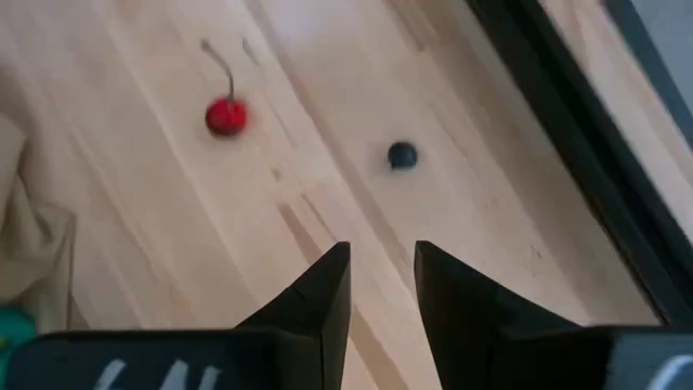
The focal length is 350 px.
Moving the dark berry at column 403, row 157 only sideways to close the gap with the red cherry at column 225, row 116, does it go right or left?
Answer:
left
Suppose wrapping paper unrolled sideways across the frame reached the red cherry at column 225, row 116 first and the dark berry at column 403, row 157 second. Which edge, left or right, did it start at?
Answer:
left
